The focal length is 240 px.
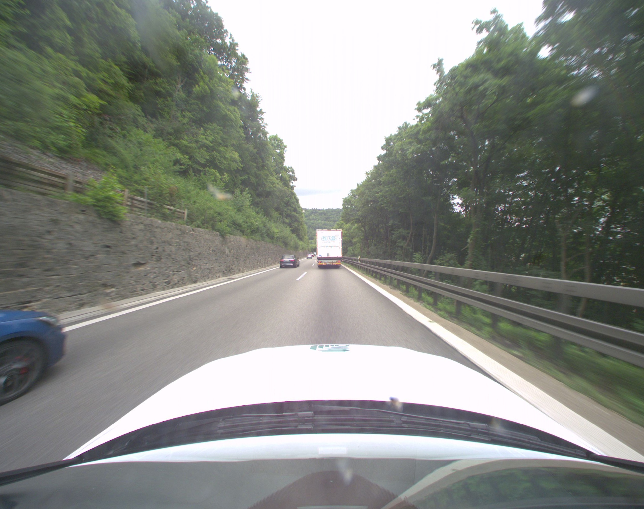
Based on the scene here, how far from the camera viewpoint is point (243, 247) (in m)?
21.1

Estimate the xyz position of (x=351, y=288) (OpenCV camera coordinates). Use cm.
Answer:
(108, 149, 1016)

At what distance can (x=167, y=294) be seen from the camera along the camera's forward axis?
30.3 feet

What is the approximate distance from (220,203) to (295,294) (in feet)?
48.4

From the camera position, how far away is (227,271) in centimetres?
1643

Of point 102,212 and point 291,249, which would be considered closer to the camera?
point 102,212

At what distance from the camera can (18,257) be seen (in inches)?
217

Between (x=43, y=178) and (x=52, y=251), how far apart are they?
2.32 meters

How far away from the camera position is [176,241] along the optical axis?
38.1ft

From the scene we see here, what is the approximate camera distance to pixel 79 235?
7.01m

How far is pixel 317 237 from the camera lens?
23.2m

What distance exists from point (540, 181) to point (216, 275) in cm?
1982

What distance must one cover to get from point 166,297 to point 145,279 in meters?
1.32

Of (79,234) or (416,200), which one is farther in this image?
(416,200)

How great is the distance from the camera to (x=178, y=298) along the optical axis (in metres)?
8.57

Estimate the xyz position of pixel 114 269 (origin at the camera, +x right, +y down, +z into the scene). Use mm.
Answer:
(-6936, 514, 7873)

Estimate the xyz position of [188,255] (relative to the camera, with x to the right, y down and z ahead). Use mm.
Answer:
(-7020, 141, 12258)

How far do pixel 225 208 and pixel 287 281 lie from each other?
10.1 m

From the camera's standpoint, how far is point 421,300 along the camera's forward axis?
27.7ft

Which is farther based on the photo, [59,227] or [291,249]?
[291,249]

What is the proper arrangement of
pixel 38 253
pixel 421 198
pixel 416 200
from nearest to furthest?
pixel 38 253 → pixel 421 198 → pixel 416 200

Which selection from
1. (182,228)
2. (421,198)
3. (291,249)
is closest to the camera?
(182,228)

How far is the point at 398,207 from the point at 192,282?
1988cm
